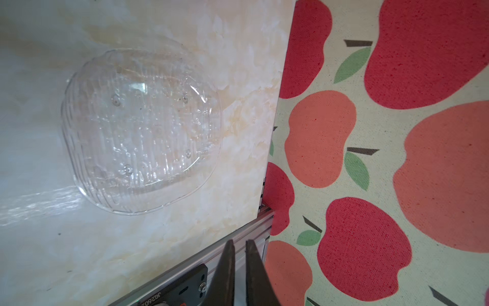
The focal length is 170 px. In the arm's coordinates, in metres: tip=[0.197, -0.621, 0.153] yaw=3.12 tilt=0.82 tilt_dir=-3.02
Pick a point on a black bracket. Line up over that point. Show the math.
Black bracket: pixel (182, 289)
Where the gripper would land: (144, 167)
Gap right in the image ~ 0.014 m
Gap up in the image ~ -0.190 m
Image right, in the arm's axes = (cos(yaw), sin(yaw)) = (cos(3.12), sin(3.12)) = (-1.000, 0.022)
Image up, in the arm's axes = (-sin(yaw), cos(yaw)) = (-0.022, -1.000)
Move = gap right * image right + gap up * image up = 0.014 * (-1.000, 0.022) + (-0.190) * (-0.022, -1.000) = (-0.010, 0.190) m
New position = tip + move = (0.197, -0.621) + (-0.010, 0.190) = (0.187, -0.431) m
Distance to move = sqrt((-0.010)**2 + 0.190**2) = 0.190 m
Lined up already (within 0.02 m)? 0.190 >= 0.02, so no
